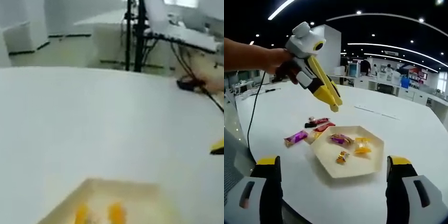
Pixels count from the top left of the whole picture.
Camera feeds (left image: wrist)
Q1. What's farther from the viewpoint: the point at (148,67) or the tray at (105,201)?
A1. The point at (148,67), it's more distant.

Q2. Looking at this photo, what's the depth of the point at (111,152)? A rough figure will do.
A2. Around 394 millimeters.

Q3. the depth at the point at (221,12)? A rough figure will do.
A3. Close to 3437 millimeters.

